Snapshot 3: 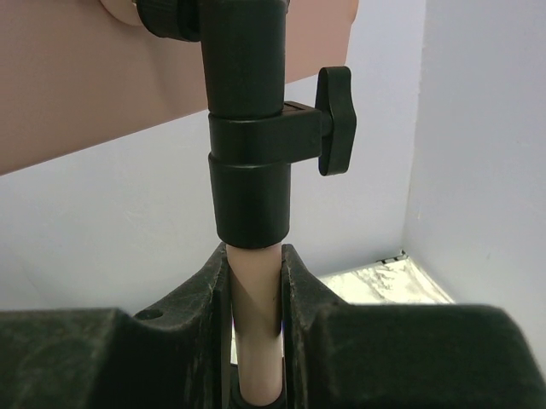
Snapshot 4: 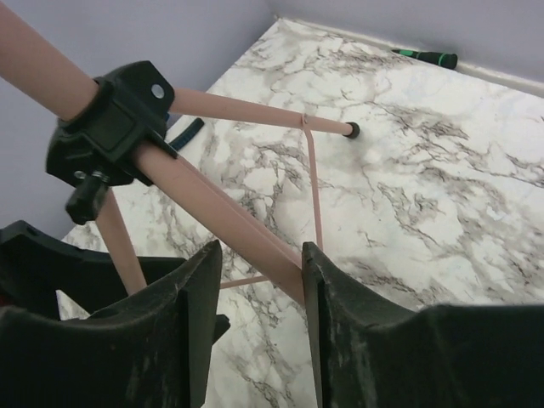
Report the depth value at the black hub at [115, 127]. 14.9 cm
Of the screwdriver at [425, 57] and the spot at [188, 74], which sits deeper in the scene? the spot at [188, 74]
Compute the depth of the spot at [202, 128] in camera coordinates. 57.2 cm
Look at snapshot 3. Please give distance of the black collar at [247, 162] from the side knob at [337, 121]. 3.7 cm
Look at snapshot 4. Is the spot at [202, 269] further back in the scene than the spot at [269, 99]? no
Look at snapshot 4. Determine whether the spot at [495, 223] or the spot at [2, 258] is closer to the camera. the spot at [2, 258]
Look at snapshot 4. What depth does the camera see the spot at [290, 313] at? 34.6 cm
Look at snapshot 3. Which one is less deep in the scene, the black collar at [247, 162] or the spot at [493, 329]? the spot at [493, 329]
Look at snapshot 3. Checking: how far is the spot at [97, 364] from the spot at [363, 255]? 75.6 cm
